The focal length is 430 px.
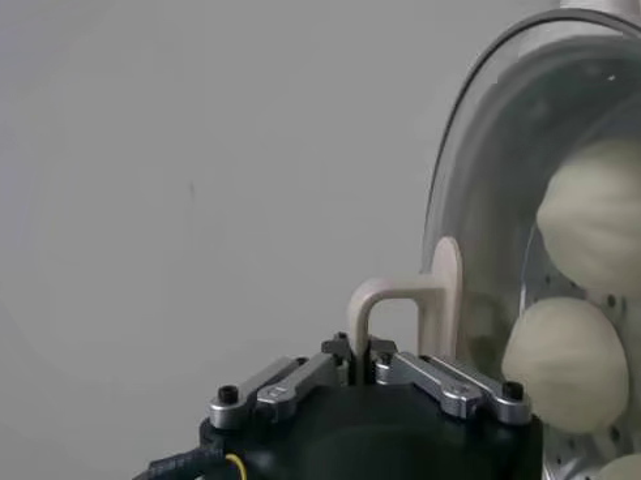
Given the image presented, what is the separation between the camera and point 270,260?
1.687 ft

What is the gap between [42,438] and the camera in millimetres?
511

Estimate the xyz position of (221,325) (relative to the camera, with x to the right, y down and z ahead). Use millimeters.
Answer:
(-118, 102, 513)

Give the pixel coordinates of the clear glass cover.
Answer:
[468, 157]

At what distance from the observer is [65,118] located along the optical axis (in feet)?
1.675

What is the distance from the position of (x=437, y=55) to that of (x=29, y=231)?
1.746 ft

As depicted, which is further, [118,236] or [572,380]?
[118,236]

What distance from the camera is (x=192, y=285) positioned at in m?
0.513

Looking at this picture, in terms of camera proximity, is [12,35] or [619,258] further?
[12,35]

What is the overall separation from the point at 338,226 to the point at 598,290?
332 mm

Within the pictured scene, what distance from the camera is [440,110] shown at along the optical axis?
52.1cm

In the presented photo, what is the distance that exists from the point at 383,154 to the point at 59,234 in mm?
395

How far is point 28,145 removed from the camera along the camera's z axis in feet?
1.673

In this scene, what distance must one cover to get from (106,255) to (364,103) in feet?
1.169

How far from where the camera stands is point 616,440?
0.232 meters

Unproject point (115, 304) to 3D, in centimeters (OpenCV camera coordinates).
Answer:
(-24.2, 7.6, 51.2)

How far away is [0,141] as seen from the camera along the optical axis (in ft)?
1.670

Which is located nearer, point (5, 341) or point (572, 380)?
point (572, 380)
